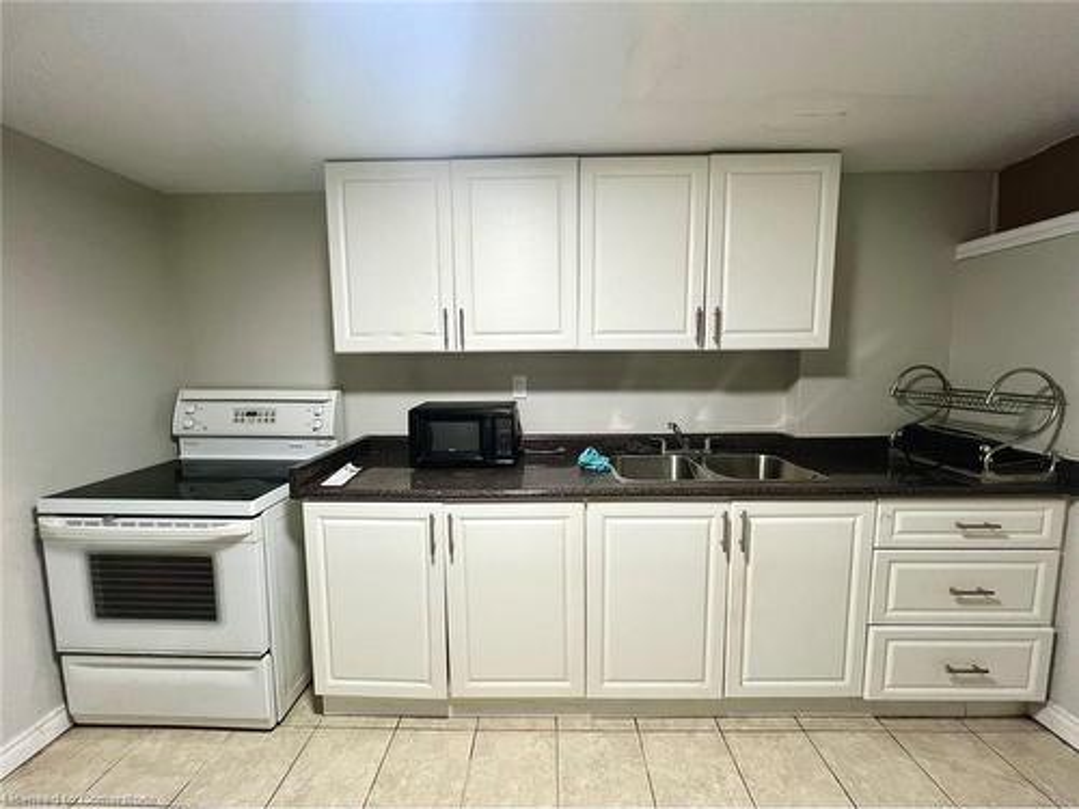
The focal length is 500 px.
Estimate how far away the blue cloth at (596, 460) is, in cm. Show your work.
Edge pixels: (576, 464), (612, 464)
Actual size ≈ 14.6 cm
Apparent size = 612 - 576 = 36 px
Depth = focal length * actual size / apparent size = 500 * 14.6 / 36 = 202.8 cm
